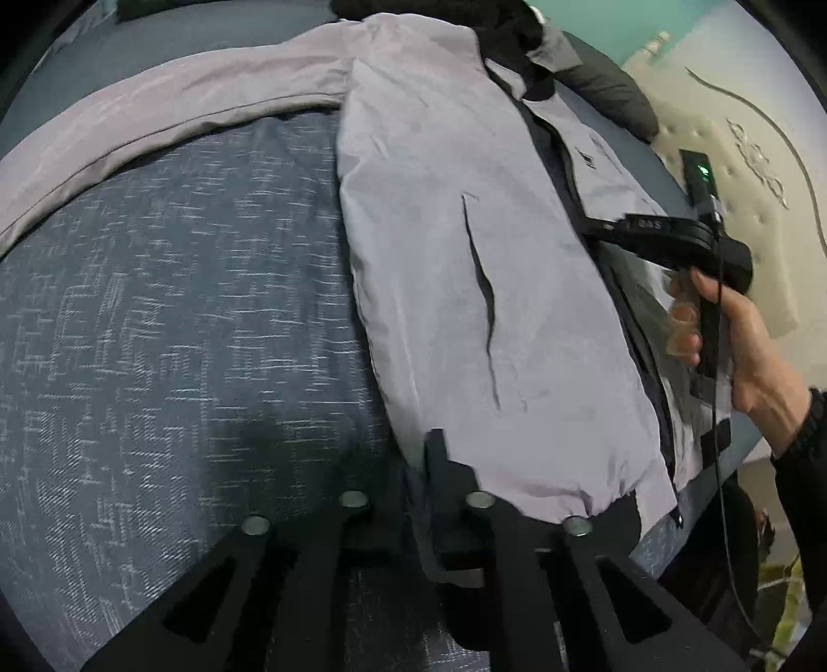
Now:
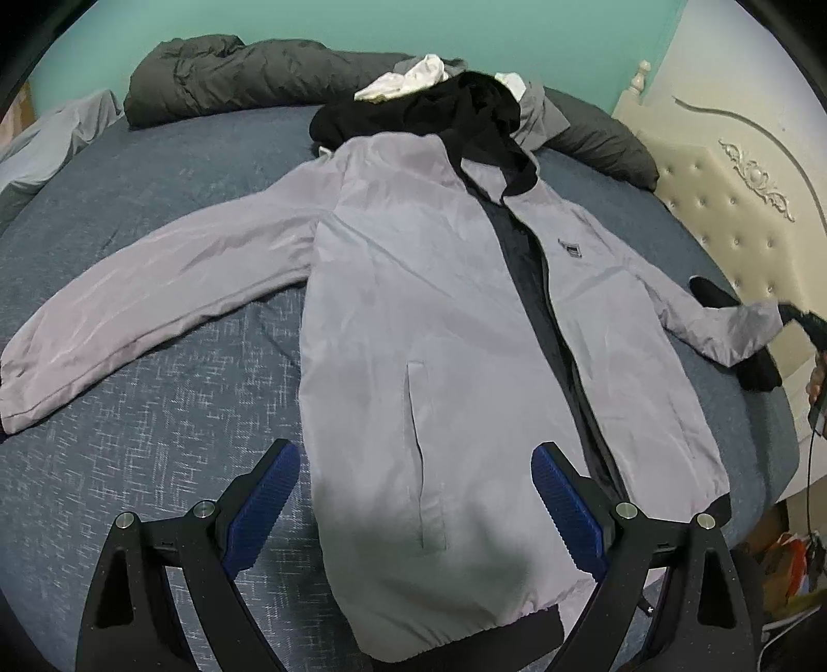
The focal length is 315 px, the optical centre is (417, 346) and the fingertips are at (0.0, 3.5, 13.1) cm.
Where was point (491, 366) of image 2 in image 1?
[535, 225]
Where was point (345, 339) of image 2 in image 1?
[393, 152]
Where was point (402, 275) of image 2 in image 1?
[443, 121]
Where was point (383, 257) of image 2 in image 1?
[423, 103]
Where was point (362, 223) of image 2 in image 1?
[398, 73]
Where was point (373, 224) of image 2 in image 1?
[408, 77]
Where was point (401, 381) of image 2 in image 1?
[458, 206]
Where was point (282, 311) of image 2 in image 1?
[304, 130]
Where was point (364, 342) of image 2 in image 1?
[414, 161]
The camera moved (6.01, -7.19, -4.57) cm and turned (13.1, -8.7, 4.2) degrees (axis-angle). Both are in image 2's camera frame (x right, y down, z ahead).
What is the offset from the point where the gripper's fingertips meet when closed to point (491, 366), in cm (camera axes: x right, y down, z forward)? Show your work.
In image 1: (535, 225)
Lens distortion: too large to triangulate
Depth ≈ 27.2 cm
Right of the camera = (x - centre x) × depth / focal length = (491 - 417) × 27.2 / 315 = 6.4 cm
Down from the camera = (y - centre y) × depth / focal length = (366 - 346) × 27.2 / 315 = 1.7 cm
From the fingertips = (right, down, depth) - fingertips = (6.4, 1.7, 27.2) - (0.0, 3.5, 13.1) = (6.4, -1.8, 14.1) cm
Is that point where the fingertips would close? no
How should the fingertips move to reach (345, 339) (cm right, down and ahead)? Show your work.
In image 1: (393, 152)
Lens distortion: too large to triangulate
Depth ≈ 24.3 cm
Right of the camera ≈ -5.7 cm
Down from the camera ≈ -0.5 cm
From the fingertips = (right, down, depth) - fingertips = (-5.7, -0.5, 24.3) - (0.0, 3.5, 13.1) = (-5.7, -4.0, 11.2) cm
Is that point where the fingertips would close? no
